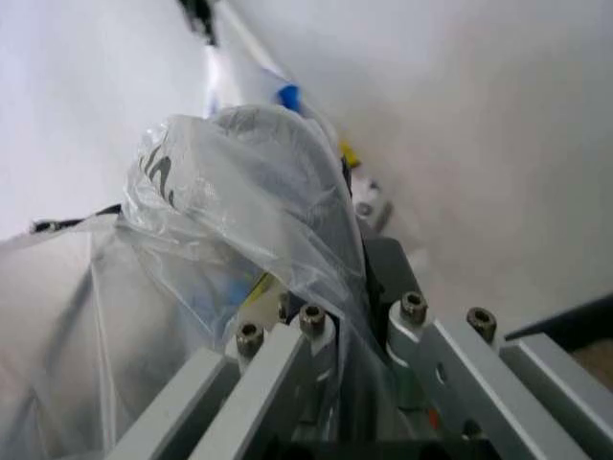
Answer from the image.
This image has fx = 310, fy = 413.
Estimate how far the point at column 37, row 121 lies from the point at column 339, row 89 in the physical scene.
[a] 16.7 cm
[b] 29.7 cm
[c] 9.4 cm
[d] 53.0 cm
[d] 53.0 cm
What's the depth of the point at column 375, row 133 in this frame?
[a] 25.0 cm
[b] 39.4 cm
[b] 39.4 cm
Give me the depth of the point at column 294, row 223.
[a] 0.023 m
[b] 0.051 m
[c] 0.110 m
[c] 0.110 m
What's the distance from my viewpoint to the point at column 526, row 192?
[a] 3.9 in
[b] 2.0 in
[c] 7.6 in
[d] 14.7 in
[d] 14.7 in
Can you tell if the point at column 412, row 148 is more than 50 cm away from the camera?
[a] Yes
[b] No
[b] No
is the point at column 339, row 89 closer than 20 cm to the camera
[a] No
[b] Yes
[a] No
